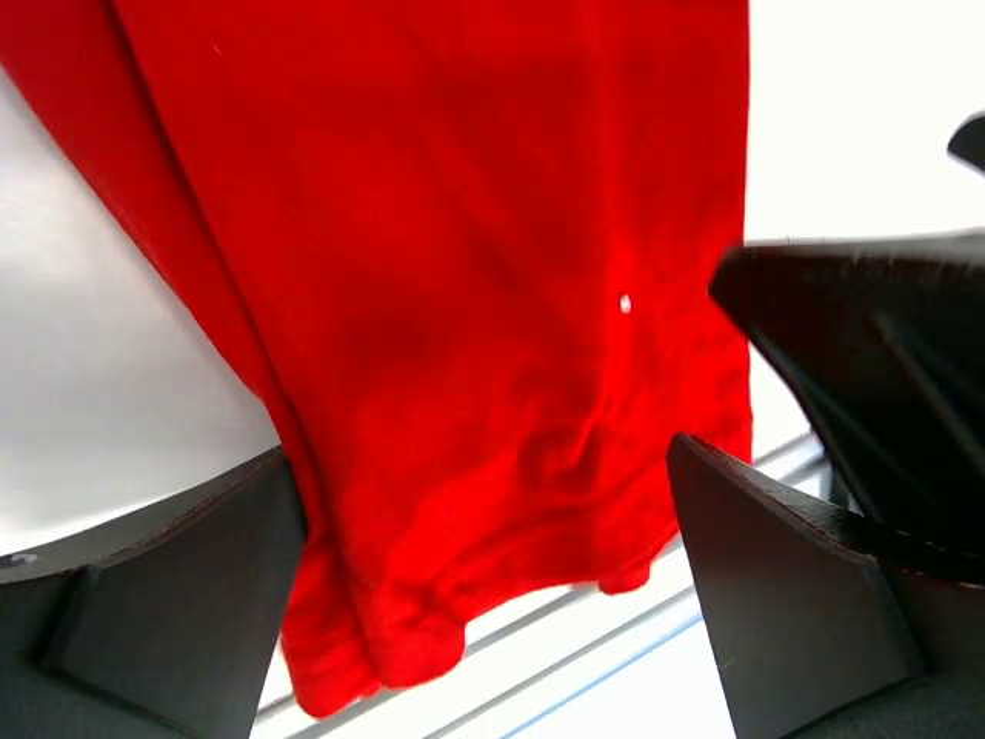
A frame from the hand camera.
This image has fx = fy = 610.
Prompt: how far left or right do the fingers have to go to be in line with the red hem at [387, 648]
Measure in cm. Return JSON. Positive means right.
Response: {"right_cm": -2.8}

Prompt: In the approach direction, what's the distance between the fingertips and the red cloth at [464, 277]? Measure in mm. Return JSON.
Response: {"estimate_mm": 37}

